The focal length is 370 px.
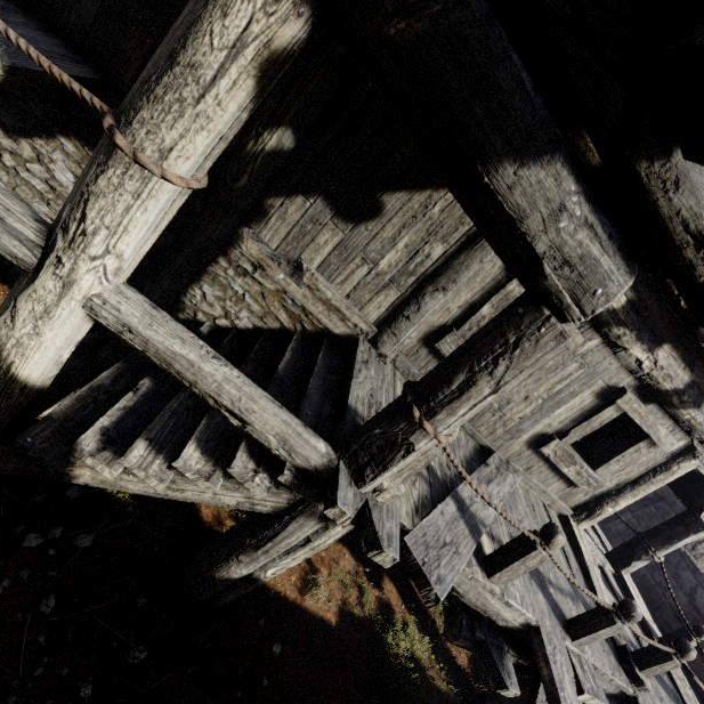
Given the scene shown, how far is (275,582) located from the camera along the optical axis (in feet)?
14.7

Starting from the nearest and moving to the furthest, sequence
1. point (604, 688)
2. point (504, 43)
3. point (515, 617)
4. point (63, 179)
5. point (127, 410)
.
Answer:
point (504, 43) < point (127, 410) < point (515, 617) < point (63, 179) < point (604, 688)

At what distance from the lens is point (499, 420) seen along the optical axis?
5313 millimetres

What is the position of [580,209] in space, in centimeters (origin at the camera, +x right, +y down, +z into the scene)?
(118, -73, 190)

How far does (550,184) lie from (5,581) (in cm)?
473

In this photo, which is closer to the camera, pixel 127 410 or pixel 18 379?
pixel 18 379

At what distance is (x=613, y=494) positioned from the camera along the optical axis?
589 centimetres

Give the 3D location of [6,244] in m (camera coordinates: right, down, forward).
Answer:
(-1.91, -0.59, 2.01)

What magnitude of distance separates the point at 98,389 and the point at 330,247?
2.70 meters

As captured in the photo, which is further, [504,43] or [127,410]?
[127,410]

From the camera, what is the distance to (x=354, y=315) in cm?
447

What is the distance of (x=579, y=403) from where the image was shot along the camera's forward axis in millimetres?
5156

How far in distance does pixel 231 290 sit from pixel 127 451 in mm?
2307

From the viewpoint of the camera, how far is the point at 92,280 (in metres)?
2.07

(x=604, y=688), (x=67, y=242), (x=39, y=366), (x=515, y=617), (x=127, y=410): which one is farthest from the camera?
(x=604, y=688)

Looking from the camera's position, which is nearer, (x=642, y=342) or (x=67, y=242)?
(x=67, y=242)

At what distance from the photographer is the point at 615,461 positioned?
5548 millimetres

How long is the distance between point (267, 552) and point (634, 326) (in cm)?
483

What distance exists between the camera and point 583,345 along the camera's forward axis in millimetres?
4769

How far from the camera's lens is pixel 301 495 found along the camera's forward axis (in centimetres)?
270

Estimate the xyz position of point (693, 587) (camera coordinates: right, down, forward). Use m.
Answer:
(9.15, 6.32, 9.82)

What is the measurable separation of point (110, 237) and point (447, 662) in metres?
7.01

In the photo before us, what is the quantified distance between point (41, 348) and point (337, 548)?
15.5ft
